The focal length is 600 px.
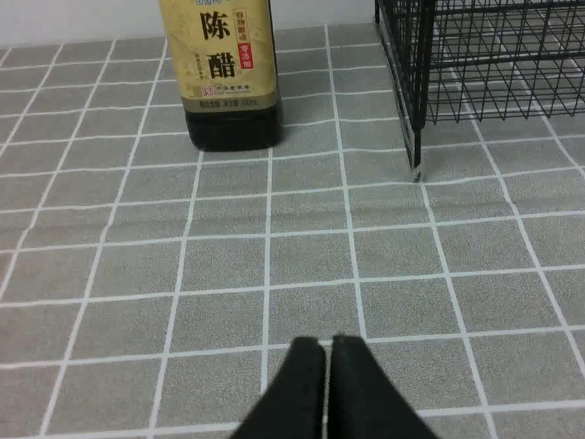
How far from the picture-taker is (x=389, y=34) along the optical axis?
0.452m

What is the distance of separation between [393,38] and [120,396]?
299mm

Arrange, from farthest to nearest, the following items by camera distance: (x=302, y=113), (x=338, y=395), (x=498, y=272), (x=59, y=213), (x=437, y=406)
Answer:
(x=302, y=113) → (x=59, y=213) → (x=498, y=272) → (x=437, y=406) → (x=338, y=395)

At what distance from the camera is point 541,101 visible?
1.393 ft

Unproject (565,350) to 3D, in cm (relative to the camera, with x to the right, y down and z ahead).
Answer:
(12.4, 5.9, 26.8)

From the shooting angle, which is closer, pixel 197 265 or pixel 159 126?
pixel 197 265

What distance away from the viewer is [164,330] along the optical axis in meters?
0.295

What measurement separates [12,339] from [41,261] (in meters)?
0.054

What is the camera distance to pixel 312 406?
3.42 inches

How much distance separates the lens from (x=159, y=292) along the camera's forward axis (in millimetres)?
315

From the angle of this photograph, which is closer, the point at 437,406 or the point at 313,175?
the point at 437,406

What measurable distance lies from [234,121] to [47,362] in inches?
7.11

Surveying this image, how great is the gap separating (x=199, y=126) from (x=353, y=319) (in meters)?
0.174

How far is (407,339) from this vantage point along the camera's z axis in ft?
0.915

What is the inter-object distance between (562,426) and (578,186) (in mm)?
164

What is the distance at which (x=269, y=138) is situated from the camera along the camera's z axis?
1.314 feet

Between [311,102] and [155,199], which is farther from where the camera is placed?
[311,102]

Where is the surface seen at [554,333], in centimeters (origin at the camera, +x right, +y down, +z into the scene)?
(12.2, 5.3, 27.5)

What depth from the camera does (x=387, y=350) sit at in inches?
10.84

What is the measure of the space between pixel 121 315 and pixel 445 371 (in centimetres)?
16.0

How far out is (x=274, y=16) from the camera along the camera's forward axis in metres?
0.550

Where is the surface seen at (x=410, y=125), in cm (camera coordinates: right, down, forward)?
(7.5, -6.0, 38.0)

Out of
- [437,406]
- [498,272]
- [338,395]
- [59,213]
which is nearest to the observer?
[338,395]
